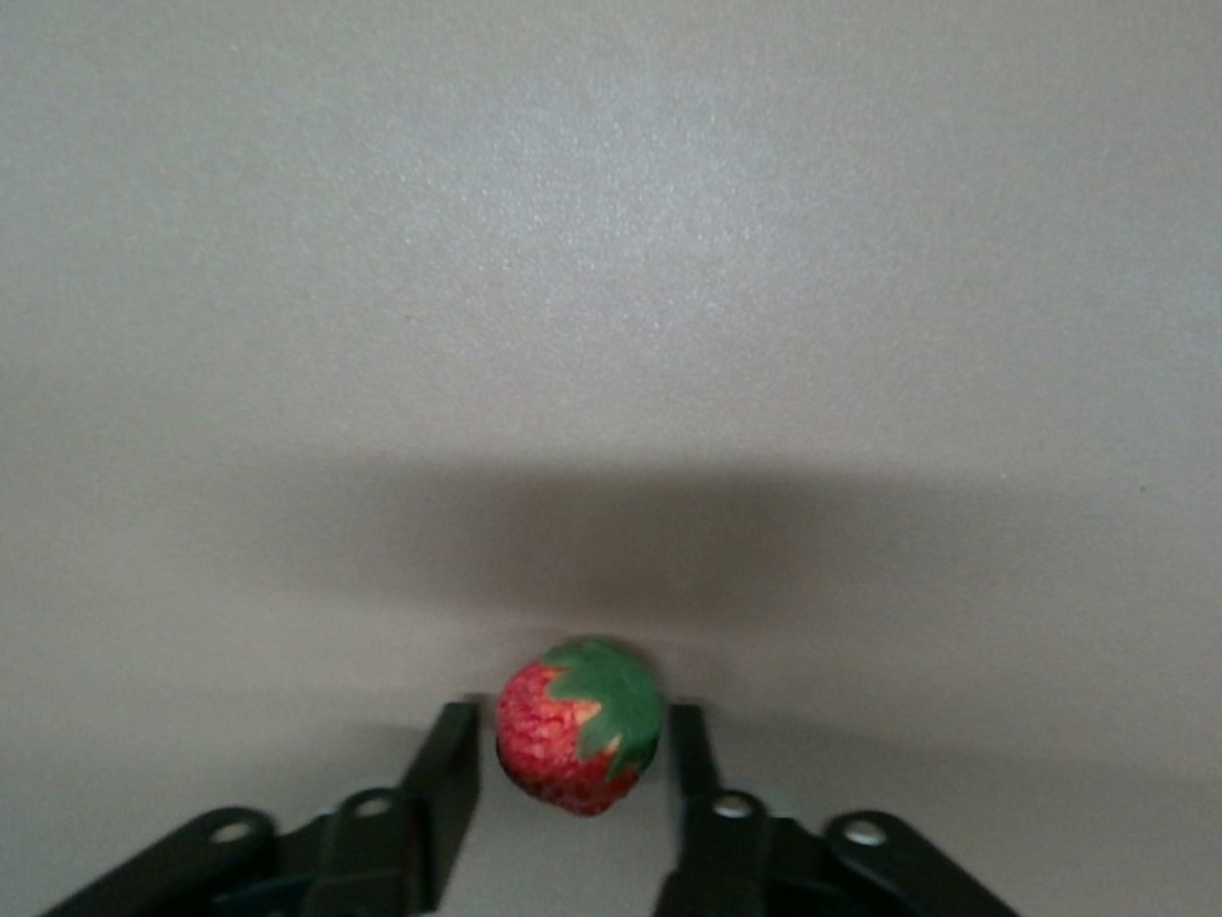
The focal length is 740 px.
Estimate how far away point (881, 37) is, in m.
0.139
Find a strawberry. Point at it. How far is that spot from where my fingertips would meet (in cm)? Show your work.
Where the fingertips would meet: pixel (570, 746), depth ≈ 16.4 cm
Strawberry: pixel (579, 715), depth ≈ 13.1 cm
Ahead = object depth - fingertip depth = 13.1 - 16.4 = -3.3 cm
Right of the fingertips ≈ 0.4 cm
Down from the fingertips ≈ -1.8 cm
Distance = √(ahead² + right² + down²) = √((-3.3)² + 0.4² + (-1.8)²) = 3.8 cm
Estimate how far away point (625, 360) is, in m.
0.148
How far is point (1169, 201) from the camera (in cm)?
14.1
